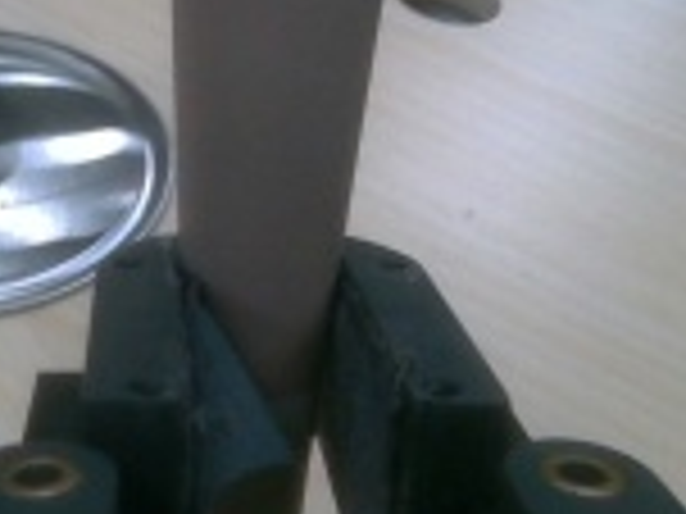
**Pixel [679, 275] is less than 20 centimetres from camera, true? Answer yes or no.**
No

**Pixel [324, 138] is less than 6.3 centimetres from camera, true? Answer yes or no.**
No

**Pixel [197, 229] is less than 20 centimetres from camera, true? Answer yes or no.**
Yes

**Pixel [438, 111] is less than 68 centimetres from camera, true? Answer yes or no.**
Yes

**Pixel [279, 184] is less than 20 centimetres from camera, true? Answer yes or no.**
Yes

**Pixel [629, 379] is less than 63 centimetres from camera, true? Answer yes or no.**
Yes

